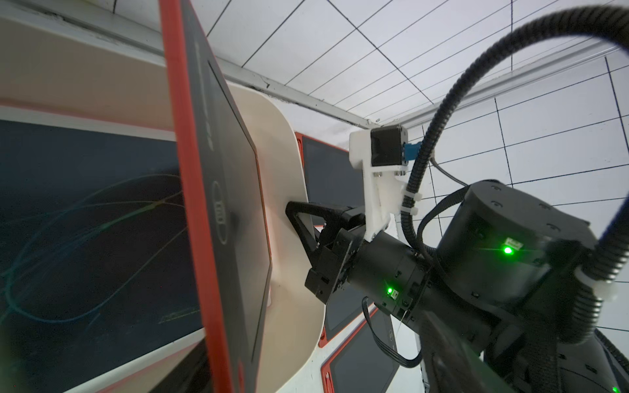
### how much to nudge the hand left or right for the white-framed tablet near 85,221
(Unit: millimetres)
Roughly 168 millimetres left for the white-framed tablet near 85,221.

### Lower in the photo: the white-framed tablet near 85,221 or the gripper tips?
In the photo, the gripper tips appear lower than the white-framed tablet near 85,221.

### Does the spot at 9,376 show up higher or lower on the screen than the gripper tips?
In the photo, the spot at 9,376 appears lower than the gripper tips.

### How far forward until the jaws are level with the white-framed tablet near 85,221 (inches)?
2.7 inches forward.

